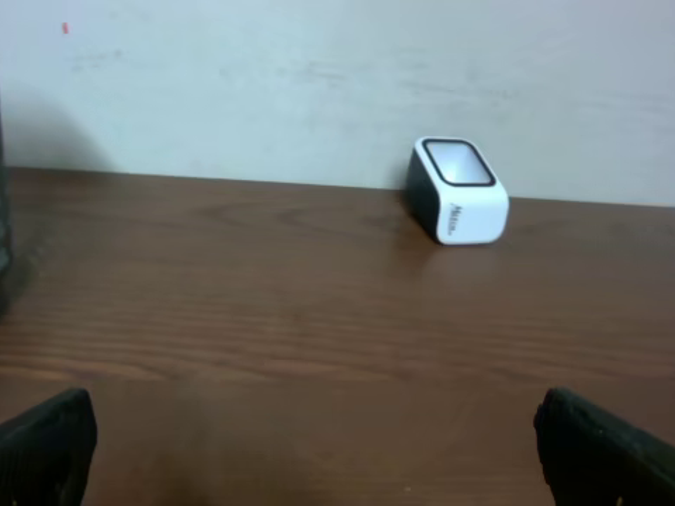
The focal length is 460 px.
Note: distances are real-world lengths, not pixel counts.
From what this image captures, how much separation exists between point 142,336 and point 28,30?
1.248ft

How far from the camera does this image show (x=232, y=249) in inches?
17.95

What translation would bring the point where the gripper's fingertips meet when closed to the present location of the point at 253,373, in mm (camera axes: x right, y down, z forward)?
(-54, 52, 228)

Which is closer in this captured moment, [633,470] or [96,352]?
[633,470]

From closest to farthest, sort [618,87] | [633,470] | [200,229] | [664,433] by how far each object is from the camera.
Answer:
[633,470] < [664,433] < [200,229] < [618,87]

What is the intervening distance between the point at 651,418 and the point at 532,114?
0.418 m

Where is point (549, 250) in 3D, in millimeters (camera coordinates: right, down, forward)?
(247, -2, 548)

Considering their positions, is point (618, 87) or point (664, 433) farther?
point (618, 87)

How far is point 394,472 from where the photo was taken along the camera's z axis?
0.900 ft

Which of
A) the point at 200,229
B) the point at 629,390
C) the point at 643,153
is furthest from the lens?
the point at 643,153

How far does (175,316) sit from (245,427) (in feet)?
0.398

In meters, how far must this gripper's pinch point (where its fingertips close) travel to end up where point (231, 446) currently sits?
0.204

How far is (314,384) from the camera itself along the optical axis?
323 mm

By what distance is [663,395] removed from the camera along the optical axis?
365 mm

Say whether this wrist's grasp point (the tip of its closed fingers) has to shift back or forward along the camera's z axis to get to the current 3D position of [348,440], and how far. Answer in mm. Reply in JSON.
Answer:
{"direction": "forward", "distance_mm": 194}

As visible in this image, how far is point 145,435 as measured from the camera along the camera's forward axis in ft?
0.884

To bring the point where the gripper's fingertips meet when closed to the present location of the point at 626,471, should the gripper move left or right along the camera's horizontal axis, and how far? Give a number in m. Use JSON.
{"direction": "right", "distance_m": 0.048}

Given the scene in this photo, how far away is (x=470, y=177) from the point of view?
0.519m

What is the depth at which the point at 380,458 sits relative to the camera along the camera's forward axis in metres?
0.281

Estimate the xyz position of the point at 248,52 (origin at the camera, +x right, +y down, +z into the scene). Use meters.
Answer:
(-0.104, -0.231, 0.520)

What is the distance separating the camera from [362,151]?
2.001 feet

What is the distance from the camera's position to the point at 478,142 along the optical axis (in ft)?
2.080

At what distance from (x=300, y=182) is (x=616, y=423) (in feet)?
1.846

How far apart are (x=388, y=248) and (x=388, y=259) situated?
2.4 centimetres

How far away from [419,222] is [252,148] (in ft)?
0.760

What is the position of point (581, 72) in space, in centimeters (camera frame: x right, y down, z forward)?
(31.5, -23.5, 60.7)
